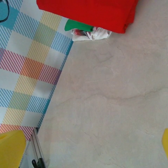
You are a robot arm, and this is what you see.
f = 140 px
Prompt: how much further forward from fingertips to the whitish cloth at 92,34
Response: About 41.2 centimeters, forward only.

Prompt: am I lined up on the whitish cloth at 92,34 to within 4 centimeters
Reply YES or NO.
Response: YES

